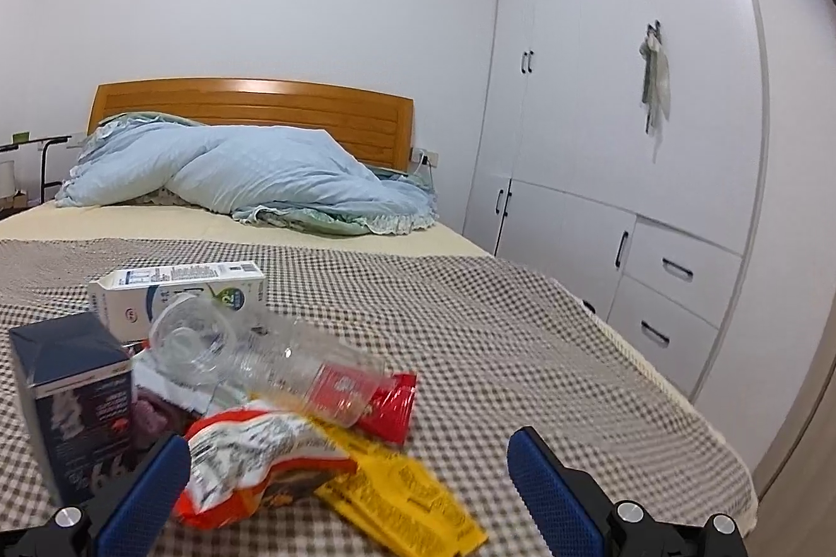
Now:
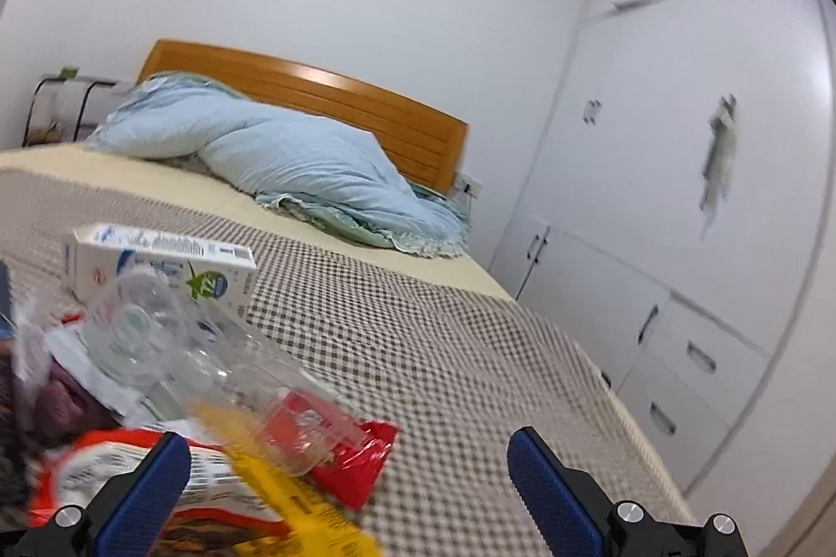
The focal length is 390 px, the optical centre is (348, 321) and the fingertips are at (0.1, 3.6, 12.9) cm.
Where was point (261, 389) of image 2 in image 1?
[299, 371]
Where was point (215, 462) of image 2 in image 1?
[293, 418]
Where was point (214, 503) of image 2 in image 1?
[299, 451]
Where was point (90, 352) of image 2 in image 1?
[161, 372]
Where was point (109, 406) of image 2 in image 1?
[190, 409]
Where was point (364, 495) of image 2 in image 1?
[403, 433]
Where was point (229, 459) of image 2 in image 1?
[301, 416]
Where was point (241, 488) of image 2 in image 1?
[317, 433]
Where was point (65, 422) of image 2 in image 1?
[154, 432]
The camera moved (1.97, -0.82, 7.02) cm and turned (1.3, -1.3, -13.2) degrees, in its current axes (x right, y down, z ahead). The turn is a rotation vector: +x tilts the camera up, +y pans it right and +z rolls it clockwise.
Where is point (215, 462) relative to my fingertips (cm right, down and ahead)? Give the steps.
Same point in image 1: (293, 418)
Lens distortion: too large to triangulate
Depth by eye ≈ 16.6 cm
Right of the camera ≈ -6.2 cm
Down from the camera ≈ 6.6 cm
From the fingertips = (right, down, depth) - fingertips = (-6.2, 6.6, 16.6) - (0.1, 3.6, 12.9) = (-6.3, 3.0, 3.7) cm
Between the fingers? no
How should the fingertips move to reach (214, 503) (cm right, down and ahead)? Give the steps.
Same point in image 1: (299, 451)
Lens distortion: too large to triangulate
Depth by eye ≈ 16.4 cm
Right of the camera ≈ -6.4 cm
Down from the camera ≈ 8.7 cm
From the fingertips = (right, down, depth) - fingertips = (-6.4, 8.7, 16.4) - (0.1, 3.6, 12.9) = (-6.5, 5.1, 3.5) cm
Between the fingers? no
